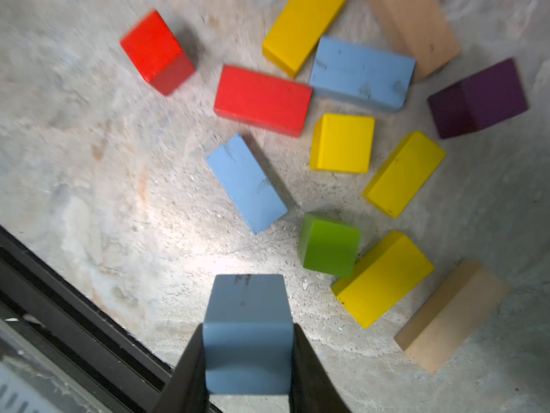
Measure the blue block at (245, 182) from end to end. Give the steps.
Actual size ~ 5.9 cm
Edges: (222, 145), (271, 223)
Size in the image = sqrt((271 - 222)**2 + (223 - 145)**2) = 92 px
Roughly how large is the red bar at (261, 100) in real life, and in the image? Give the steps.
Actual size ~ 5.9 cm
Edges: (218, 89), (306, 112)
Size in the image = sqrt((306 - 218)**2 + (112 - 89)**2) = 91 px
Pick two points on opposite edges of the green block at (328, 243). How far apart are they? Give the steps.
Actual size ~ 3.1 cm
Edges: (322, 272), (334, 219)
Size in the image = sqrt((334 - 322)**2 + (272 - 219)**2) = 54 px
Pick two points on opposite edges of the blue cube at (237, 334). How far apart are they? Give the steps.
Actual size ~ 3.1 cm
Edges: (202, 334), (293, 334)
Size in the image = 293 - 202 = 91 px
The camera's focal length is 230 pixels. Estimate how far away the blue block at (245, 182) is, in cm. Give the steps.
Distance from the camera = focal length * actual size / size in the image = 230 * 5.9 / 92 = 14.8 cm
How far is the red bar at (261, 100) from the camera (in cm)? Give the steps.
Distance from the camera = focal length * actual size / size in the image = 230 * 5.9 / 91 = 14.9 cm
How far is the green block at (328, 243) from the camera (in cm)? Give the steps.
Distance from the camera = focal length * actual size / size in the image = 230 * 3.1 / 54 = 13.2 cm
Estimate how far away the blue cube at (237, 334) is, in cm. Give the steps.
Distance from the camera = focal length * actual size / size in the image = 230 * 3.1 / 91 = 7.8 cm
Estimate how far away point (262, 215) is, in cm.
15.7
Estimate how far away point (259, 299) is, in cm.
8.8
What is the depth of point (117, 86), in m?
0.17
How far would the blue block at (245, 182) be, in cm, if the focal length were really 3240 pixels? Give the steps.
Distance from the camera = focal length * actual size / size in the image = 3240 * 5.9 / 92 = 207.8 cm
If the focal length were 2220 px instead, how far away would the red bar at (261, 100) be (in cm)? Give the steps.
Distance from the camera = focal length * actual size / size in the image = 2220 * 5.9 / 91 = 143.9 cm
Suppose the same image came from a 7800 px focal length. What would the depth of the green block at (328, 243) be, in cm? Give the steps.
Distance from the camera = focal length * actual size / size in the image = 7800 * 3.1 / 54 = 447.8 cm
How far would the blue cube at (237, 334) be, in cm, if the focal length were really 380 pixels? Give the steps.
Distance from the camera = focal length * actual size / size in the image = 380 * 3.1 / 91 = 12.9 cm
